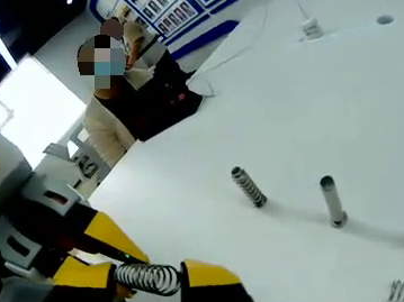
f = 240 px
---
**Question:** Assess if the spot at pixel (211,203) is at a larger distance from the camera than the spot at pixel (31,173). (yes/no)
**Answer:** Yes

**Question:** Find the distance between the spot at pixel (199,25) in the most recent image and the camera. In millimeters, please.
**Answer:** Approximately 2897 millimeters

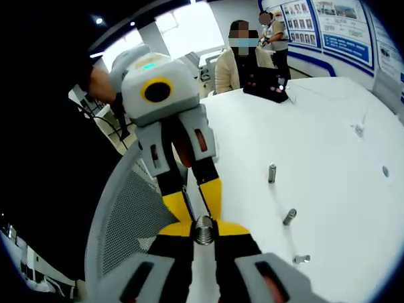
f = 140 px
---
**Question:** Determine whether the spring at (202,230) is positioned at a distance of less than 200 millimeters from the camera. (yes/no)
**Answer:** Yes

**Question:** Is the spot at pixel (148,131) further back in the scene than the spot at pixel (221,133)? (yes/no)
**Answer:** No

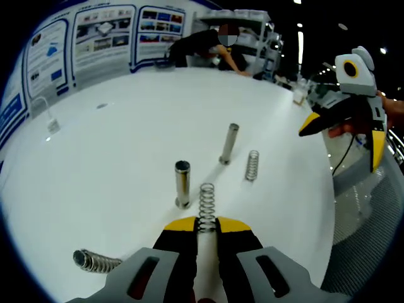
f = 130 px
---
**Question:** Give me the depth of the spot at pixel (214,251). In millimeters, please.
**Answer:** Approximately 97 millimeters

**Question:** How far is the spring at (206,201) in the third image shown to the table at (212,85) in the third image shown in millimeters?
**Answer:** Approximately 536 millimeters

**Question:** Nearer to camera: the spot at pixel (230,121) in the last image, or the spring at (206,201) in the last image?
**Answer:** The spring at (206,201) in the last image

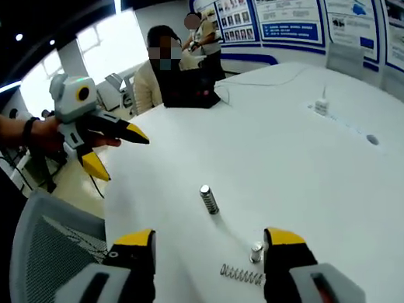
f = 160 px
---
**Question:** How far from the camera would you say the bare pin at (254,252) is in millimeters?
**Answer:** Approximately 129 millimeters

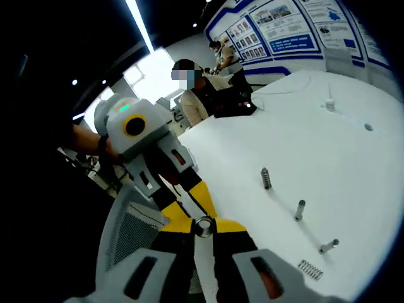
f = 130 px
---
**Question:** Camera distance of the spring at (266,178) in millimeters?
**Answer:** Approximately 232 millimeters

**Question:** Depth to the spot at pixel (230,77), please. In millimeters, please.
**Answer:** Approximately 1814 millimeters

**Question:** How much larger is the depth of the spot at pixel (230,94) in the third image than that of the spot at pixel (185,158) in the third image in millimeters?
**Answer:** Approximately 281 millimeters

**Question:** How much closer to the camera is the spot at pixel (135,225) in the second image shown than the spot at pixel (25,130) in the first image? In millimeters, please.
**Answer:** 3152 millimeters

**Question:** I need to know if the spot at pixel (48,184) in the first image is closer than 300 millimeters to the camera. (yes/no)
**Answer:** Yes

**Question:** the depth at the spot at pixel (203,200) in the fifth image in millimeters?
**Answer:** Approximately 134 millimeters

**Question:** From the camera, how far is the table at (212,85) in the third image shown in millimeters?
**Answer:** Approximately 537 millimeters

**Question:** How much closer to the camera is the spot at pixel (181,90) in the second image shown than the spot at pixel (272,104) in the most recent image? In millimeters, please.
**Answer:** 389 millimeters

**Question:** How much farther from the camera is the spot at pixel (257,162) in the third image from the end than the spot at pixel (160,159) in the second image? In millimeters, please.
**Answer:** 45 millimeters

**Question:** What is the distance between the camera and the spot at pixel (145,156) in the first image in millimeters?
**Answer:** Approximately 598 millimeters

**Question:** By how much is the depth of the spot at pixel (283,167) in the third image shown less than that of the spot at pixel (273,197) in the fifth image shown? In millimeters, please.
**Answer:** 41 millimeters

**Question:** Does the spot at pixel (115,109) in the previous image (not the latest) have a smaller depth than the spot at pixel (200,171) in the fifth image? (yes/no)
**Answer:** No

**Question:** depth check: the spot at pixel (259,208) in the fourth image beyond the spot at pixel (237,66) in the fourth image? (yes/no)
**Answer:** No

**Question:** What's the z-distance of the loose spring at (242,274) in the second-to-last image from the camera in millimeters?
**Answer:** Approximately 153 millimeters

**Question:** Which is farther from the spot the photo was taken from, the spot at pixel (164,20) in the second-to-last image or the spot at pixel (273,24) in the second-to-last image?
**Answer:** The spot at pixel (164,20) in the second-to-last image

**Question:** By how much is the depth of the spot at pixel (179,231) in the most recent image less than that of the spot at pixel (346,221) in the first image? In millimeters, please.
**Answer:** 98 millimeters

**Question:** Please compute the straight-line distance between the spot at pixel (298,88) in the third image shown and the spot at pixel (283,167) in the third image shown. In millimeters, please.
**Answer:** Approximately 732 millimeters

